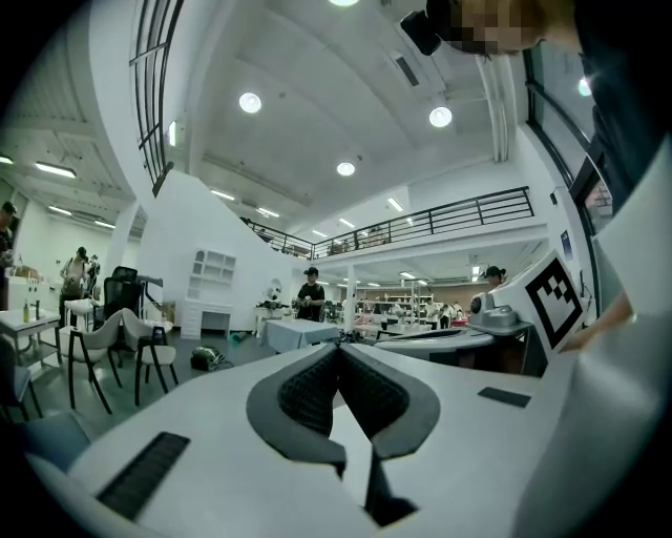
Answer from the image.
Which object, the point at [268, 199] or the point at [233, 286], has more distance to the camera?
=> point at [268, 199]
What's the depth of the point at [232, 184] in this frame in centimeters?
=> 672
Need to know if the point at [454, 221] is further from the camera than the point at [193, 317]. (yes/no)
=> Yes
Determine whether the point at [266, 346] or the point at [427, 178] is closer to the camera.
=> point at [266, 346]
